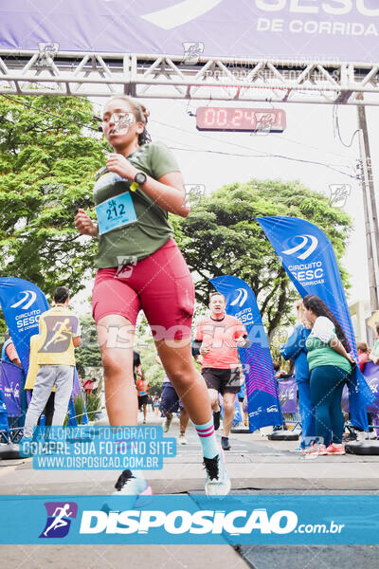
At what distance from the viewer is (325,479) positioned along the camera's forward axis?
2.91 metres

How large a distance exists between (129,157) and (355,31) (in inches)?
332

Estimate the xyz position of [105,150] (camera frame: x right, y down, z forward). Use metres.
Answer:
(-2.40, -3.83, 16.27)

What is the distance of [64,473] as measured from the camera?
344 cm

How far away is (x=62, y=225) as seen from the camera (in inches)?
594

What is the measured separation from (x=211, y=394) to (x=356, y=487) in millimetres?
3449

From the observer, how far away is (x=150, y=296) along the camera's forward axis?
2143 millimetres

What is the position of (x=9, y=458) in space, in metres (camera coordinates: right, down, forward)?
(-1.69, 1.64, 5.36)

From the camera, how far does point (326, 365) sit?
5.03 metres

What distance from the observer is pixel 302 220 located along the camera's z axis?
20.3 feet

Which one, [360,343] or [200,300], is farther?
[200,300]

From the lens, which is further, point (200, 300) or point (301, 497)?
point (200, 300)

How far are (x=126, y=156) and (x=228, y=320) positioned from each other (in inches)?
165

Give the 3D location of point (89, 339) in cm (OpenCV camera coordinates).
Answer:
(-315, 171, 1791)

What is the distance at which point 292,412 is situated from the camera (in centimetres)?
1088

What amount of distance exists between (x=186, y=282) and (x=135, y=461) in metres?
0.68

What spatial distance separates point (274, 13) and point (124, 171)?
27.4ft

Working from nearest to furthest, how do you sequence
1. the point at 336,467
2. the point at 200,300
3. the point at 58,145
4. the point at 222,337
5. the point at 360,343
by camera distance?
the point at 336,467
the point at 222,337
the point at 360,343
the point at 58,145
the point at 200,300

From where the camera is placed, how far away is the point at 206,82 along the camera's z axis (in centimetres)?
923

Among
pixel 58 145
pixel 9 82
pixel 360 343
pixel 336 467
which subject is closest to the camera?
pixel 336 467

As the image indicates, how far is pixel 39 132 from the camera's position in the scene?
16.1 metres

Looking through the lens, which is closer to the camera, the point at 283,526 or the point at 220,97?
the point at 283,526

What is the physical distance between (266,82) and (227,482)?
8300mm
